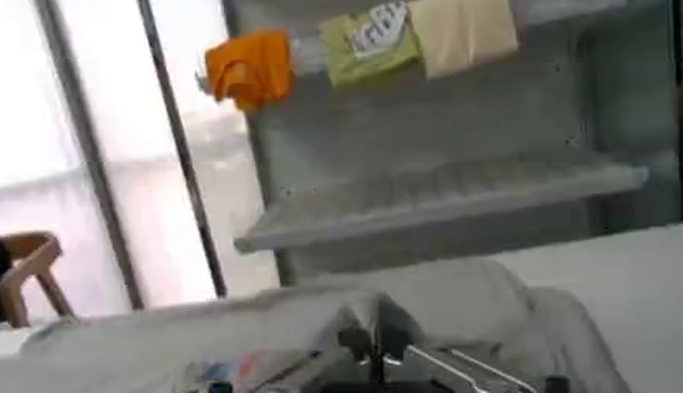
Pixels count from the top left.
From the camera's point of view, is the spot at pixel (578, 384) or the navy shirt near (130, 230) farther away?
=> This image doesn't seem to have a navy shirt in it.
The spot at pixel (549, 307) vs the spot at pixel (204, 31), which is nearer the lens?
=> Of the spot at pixel (204, 31) and the spot at pixel (549, 307), the one nearer the lens is the spot at pixel (549, 307).
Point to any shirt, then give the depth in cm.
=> (61, 382), 48.0 cm
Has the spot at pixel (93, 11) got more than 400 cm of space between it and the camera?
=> no
